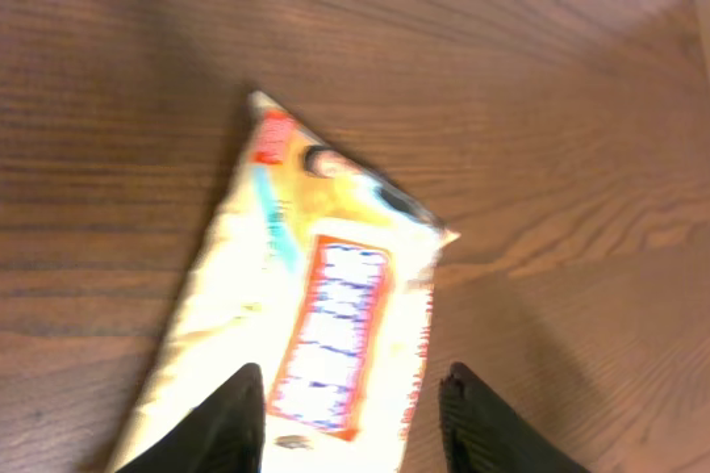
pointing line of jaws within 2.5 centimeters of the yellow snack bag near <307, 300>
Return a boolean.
false
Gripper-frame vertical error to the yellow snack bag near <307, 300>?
4 centimeters down.
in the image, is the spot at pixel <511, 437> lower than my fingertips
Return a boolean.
True.
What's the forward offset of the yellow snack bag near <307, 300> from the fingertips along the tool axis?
9 centimeters forward.
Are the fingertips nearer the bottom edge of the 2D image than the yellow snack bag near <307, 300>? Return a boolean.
True.
